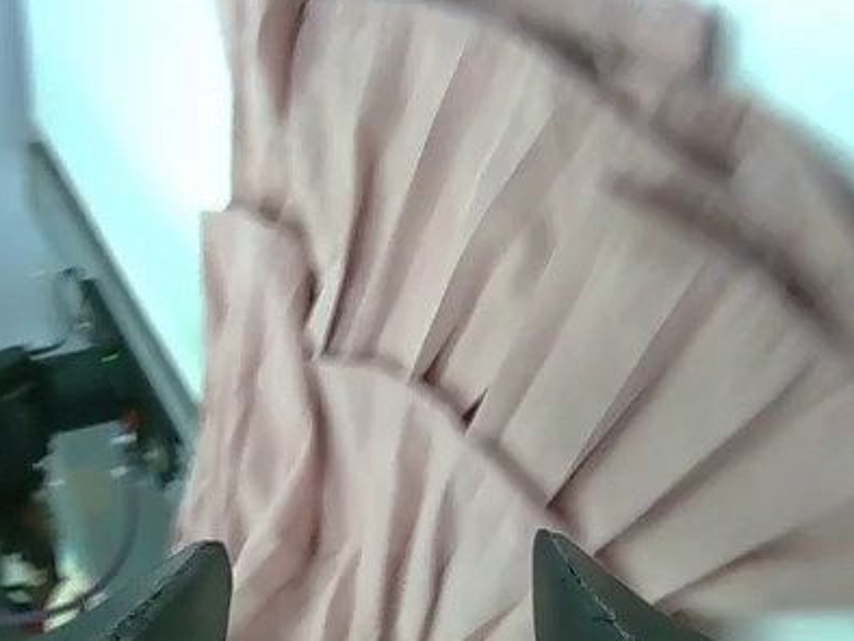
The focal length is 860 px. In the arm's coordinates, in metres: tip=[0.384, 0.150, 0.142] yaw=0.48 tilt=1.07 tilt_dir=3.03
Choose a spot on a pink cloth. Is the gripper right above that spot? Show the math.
Pink cloth: at (532, 280)
Spot straight below the gripper: (777, 427)
Error right in the picture ≈ -0.088 m
Error up in the picture ≈ 0.023 m
Picture right, in the arm's axes = (cos(yaw), sin(yaw)) = (cos(0.48), sin(0.48)) = (0.887, 0.462)
Picture up, in the arm's axes = (-sin(yaw), cos(yaw)) = (-0.462, 0.887)
Move = error right × picture right + error up × picture up = -0.088 × (0.887, 0.462) + 0.023 × (-0.462, 0.887) = (-0.089, -0.020) m
Goal = tip + move = (0.384, 0.150) + (-0.089, -0.020) = (0.295, 0.130) m
Length of the move = √((-0.089)² + (-0.020)²) = 0.091 m
Lined up (within 0.02 m)? 0.091 ≥ 0.02, so no
